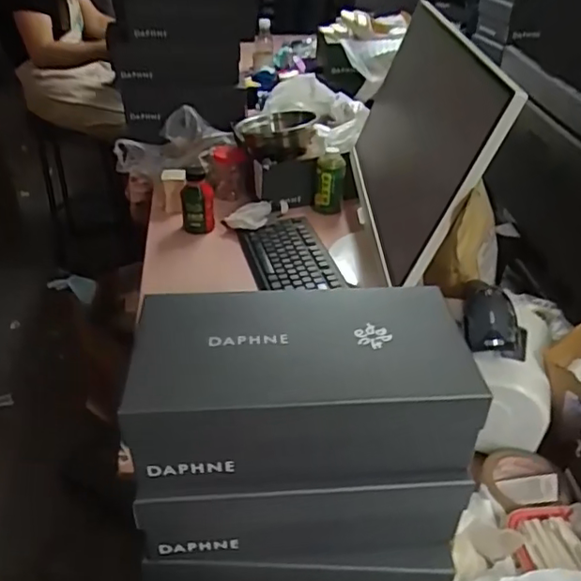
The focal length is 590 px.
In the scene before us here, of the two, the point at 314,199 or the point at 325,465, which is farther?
the point at 314,199

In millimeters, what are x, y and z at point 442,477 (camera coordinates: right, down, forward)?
(138, 169, 536)

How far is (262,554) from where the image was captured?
564 millimetres

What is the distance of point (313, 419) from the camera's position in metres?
0.477

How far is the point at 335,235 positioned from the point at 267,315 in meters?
0.699

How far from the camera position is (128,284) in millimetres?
1505

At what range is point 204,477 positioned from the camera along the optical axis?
51.6 cm

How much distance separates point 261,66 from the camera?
203.1cm

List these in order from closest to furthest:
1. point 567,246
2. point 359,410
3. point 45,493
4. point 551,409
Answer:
1. point 359,410
2. point 551,409
3. point 567,246
4. point 45,493

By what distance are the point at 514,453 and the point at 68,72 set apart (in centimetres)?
149.4

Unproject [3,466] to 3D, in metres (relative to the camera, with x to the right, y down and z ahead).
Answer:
(-0.692, 0.426, 1.433)

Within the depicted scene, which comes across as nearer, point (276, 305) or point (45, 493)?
point (276, 305)

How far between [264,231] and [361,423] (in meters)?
0.759

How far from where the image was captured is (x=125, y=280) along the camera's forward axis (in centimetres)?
150.5

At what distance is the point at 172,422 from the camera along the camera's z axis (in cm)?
47.0

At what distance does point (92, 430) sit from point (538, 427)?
1.184 meters

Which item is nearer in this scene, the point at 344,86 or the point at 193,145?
the point at 193,145

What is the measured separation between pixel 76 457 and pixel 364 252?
0.874m

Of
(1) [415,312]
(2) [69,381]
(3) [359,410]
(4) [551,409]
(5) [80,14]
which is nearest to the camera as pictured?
(3) [359,410]

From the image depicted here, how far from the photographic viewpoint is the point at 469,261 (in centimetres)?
86.1

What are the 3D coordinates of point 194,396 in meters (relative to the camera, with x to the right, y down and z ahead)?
(-0.082, 0.091, 0.511)

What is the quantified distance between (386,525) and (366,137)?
99.3 cm

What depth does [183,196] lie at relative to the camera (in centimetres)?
115.0
